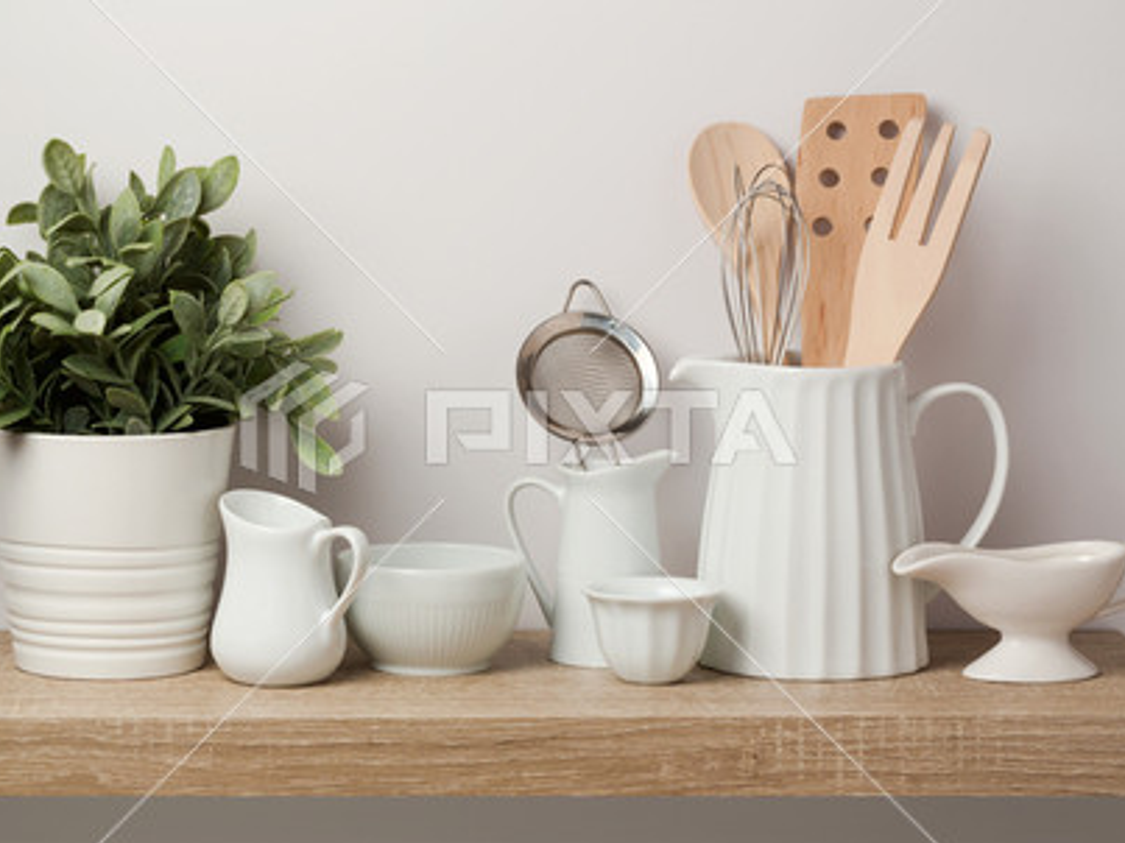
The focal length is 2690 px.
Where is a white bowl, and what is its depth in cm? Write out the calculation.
Location: (436, 607)
Endpoints: (350, 626), (523, 587)
Apparent size = sqrt((523 - 350)**2 + (626 - 587)**2) = 177 px
Actual size ~ 9.7 cm
Depth = focal length * actual size / apparent size = 2690 * 9.7 / 177 = 147.4 cm
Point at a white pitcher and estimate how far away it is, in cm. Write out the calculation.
Location: (819, 517)
Endpoints: (816, 676), (822, 369)
Apparent size = sqrt((822 - 816)**2 + (676 - 369)**2) = 307 px
Actual size ~ 16.9 cm
Depth = focal length * actual size / apparent size = 2690 * 16.9 / 307 = 148.1 cm
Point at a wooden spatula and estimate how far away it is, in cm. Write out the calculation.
Location: (844, 205)
Endpoints: (813, 364), (861, 99)
Apparent size = sqrt((861 - 813)**2 + (364 - 99)**2) = 269 px
Actual size ~ 15.6 cm
Depth = focal length * actual size / apparent size = 2690 * 15.6 / 269 = 156.0 cm
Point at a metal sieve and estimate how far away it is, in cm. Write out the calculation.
Location: (587, 375)
Endpoints: (556, 316), (621, 436)
Apparent size = sqrt((621 - 556)**2 + (436 - 316)**2) = 136 px
Actual size ~ 7.9 cm
Depth = focal length * actual size / apparent size = 2690 * 7.9 / 136 = 156.3 cm
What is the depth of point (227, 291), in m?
1.48
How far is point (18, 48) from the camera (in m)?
1.56
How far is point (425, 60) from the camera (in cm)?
157.1
